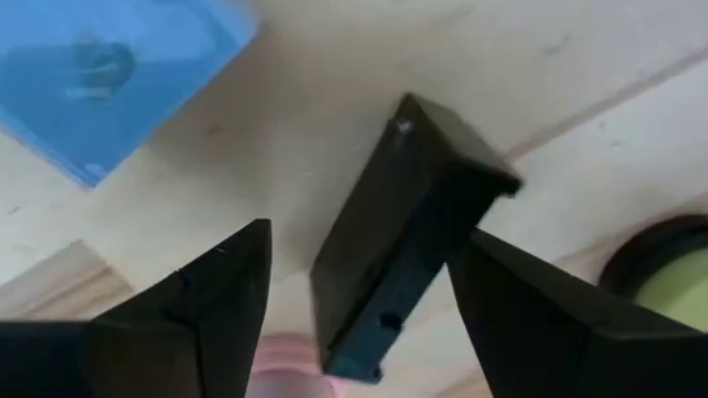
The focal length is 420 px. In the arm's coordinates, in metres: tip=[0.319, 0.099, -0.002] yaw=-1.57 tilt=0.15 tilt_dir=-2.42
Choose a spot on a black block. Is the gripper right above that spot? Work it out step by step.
Black block: at (404, 243)
Going straight down, the gripper lands at: (360, 239)
Gap right in the image ~ 0.005 m
Gap up in the image ~ 0.013 m
Image right, in the arm's axes = (cos(yaw), sin(yaw)) = (cos(-1.57), sin(-1.57)) = (0.001, -1.000)
Image up, in the arm's axes = (-sin(yaw), cos(yaw)) = (1.000, 0.001)
Move = gap right * image right + gap up * image up = 0.005 * (0.001, -1.000) + 0.013 * (1.000, 0.001) = (0.013, -0.005) m
Target = tip + move = (0.319, 0.099) + (0.013, -0.005) = (0.332, 0.094) m
Length of the move = sqrt(0.013**2 + (-0.005)**2) = 0.014 m
Lined up (within 0.02 m)? 0.014 < 0.02, so yes
